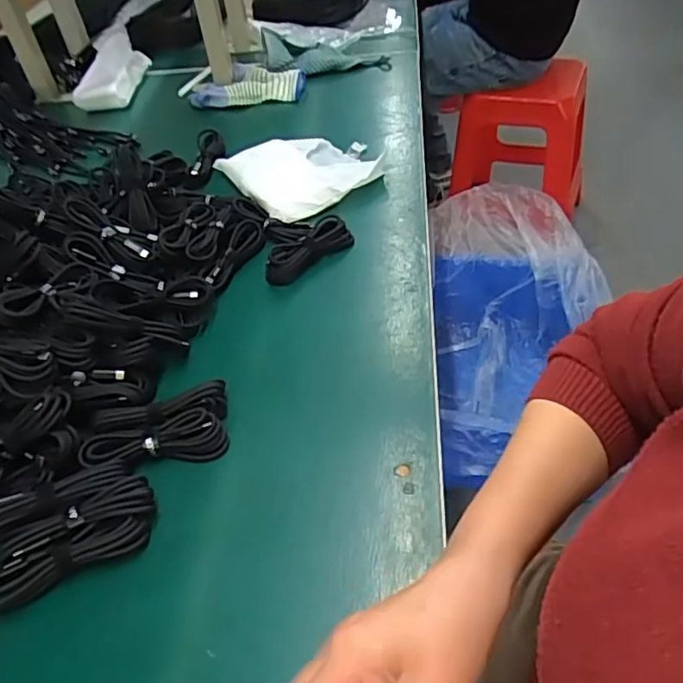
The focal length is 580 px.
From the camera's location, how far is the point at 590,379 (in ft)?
1.25

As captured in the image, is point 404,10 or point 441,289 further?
point 441,289

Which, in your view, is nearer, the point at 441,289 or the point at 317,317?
the point at 317,317

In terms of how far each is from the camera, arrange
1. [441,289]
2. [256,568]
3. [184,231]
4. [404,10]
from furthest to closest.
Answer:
[441,289], [404,10], [184,231], [256,568]

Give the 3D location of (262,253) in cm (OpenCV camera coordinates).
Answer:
(-9.0, -10.1, 65.6)

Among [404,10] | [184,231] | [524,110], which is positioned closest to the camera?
[184,231]

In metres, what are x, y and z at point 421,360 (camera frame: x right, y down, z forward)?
(0.073, 0.018, 0.528)

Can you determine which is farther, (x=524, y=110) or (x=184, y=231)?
(x=524, y=110)

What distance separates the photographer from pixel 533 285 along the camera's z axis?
4.833 ft

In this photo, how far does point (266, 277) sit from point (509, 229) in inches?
43.39

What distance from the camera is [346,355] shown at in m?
0.55

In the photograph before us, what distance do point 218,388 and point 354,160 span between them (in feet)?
1.40

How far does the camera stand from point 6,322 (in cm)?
49.1

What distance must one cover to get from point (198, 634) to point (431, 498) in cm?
18.1

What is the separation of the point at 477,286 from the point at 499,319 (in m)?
0.12

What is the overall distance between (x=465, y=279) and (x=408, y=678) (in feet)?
4.24

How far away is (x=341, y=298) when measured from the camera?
0.61 metres

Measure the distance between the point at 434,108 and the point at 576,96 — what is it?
604 millimetres

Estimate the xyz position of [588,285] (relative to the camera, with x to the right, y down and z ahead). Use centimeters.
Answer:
(57.9, -13.2, 135.2)

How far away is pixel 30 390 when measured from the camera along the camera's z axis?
47.0 cm

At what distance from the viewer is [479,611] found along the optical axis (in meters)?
0.27

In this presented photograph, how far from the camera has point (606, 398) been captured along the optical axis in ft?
1.23

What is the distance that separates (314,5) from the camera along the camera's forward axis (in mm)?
1118
